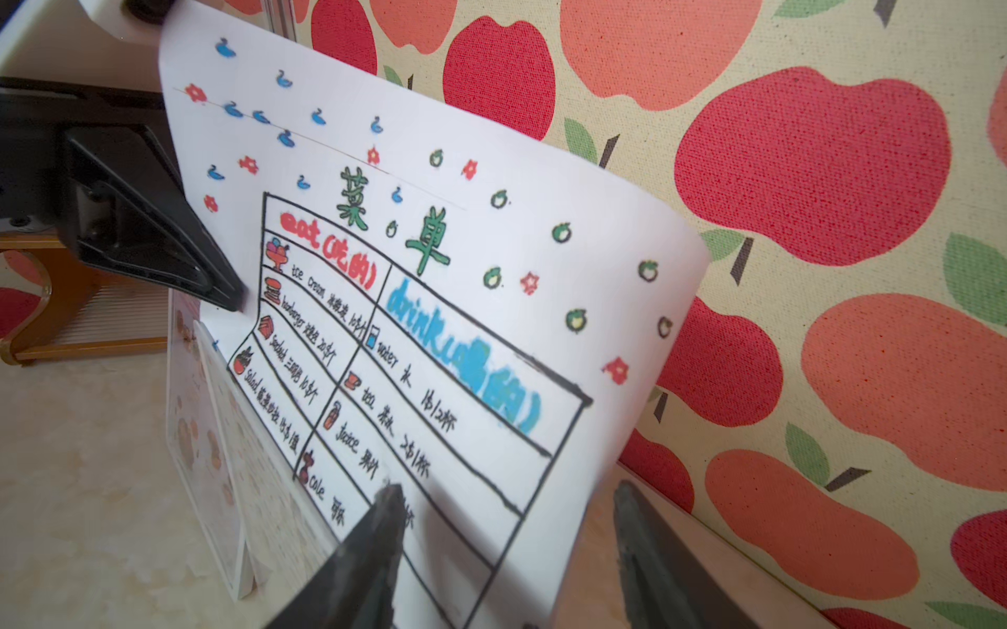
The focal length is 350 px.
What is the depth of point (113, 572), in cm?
34.2
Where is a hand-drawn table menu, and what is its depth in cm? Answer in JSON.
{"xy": [446, 342], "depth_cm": 12.1}
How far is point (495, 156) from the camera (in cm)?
10.9
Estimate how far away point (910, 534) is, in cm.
34.4
